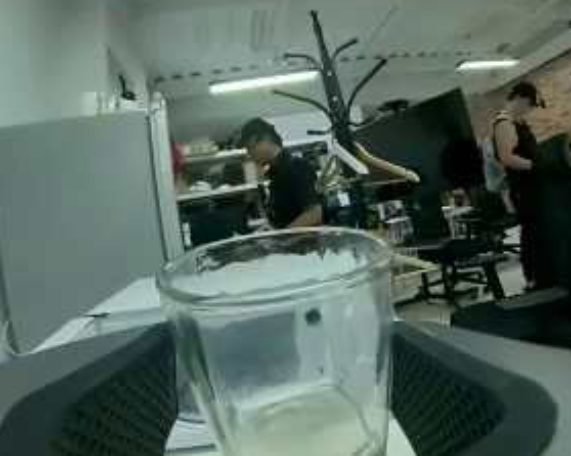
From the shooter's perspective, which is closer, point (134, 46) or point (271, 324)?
point (271, 324)

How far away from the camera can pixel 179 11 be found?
1895 millimetres

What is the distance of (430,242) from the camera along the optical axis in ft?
8.25

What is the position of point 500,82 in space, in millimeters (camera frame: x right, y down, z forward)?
(3493, -2214, 3993)

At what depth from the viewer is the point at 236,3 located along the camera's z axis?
1.97 m

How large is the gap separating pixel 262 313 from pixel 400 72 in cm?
454.1

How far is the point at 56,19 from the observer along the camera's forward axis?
1.12 m

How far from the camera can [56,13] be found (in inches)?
43.68

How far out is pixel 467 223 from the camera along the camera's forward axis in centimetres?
312.5

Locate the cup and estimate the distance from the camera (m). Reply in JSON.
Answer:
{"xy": [279, 354], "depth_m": 0.072}

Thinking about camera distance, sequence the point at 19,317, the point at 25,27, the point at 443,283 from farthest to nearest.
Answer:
the point at 443,283, the point at 25,27, the point at 19,317

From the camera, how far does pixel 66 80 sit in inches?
49.07

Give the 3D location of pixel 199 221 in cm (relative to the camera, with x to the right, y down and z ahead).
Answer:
(-92.1, -5.3, 326.5)

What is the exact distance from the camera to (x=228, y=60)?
3143 mm

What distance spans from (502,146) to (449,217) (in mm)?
1403

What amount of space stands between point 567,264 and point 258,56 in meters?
3.38

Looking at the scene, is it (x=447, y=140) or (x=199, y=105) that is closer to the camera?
(x=447, y=140)

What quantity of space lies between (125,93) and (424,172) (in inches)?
84.41
